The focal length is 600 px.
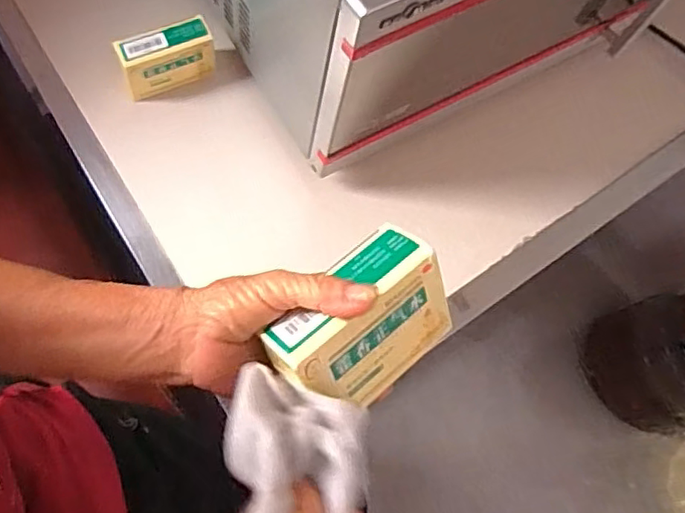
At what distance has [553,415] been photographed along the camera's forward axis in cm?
124.5

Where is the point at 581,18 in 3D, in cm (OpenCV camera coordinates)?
(27.9, -28.6, 73.1)

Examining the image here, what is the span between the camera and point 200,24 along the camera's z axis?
63.2cm

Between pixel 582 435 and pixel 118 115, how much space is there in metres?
1.018

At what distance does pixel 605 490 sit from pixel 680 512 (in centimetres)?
11.0

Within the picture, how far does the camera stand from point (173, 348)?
0.330 metres

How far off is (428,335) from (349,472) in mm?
97

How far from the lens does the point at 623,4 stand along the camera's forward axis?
70.0 cm

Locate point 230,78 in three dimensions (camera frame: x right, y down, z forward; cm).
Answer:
(-13.8, -21.7, 69.7)

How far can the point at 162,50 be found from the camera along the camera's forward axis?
612mm

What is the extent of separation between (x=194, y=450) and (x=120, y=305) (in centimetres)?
31.5

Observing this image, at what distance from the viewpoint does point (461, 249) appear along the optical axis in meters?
0.669

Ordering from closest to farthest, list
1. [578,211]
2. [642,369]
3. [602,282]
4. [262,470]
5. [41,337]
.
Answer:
1. [262,470]
2. [41,337]
3. [578,211]
4. [642,369]
5. [602,282]

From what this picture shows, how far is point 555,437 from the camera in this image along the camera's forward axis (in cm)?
125.2

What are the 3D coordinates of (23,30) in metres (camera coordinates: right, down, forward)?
(-0.405, -0.285, 0.681)

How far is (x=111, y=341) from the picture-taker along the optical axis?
1.080 ft

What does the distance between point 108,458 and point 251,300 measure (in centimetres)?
22.2

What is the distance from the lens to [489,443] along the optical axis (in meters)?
1.265

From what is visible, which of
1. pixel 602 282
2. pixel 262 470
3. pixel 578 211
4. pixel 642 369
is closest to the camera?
pixel 262 470

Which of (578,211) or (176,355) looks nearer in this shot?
(176,355)

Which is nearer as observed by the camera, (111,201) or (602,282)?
(111,201)

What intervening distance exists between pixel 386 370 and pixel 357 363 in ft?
0.090
